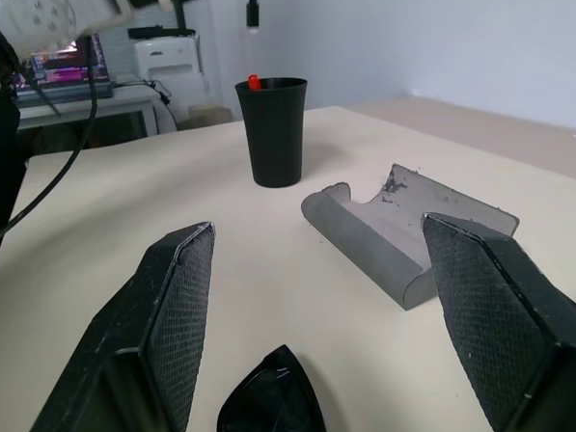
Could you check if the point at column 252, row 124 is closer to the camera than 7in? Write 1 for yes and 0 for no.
0

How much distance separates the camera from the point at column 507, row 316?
About 2.6in

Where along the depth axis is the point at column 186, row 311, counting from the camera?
About 3.0in

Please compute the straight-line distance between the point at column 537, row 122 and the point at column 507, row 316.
About 27.5in

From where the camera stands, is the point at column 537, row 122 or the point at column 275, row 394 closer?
The point at column 275, row 394

